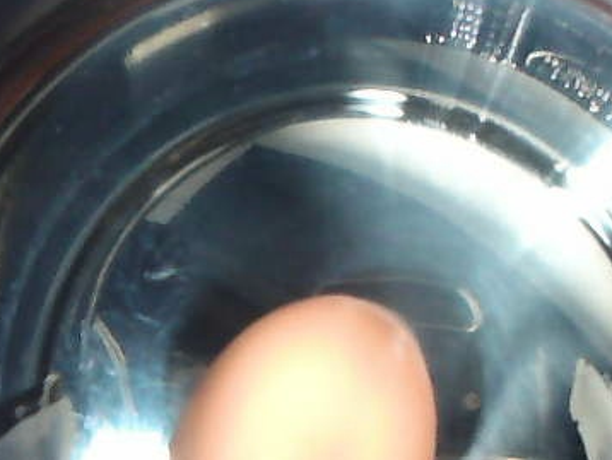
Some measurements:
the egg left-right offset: 0.4 centimeters to the left.
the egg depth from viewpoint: 11.0 centimeters.
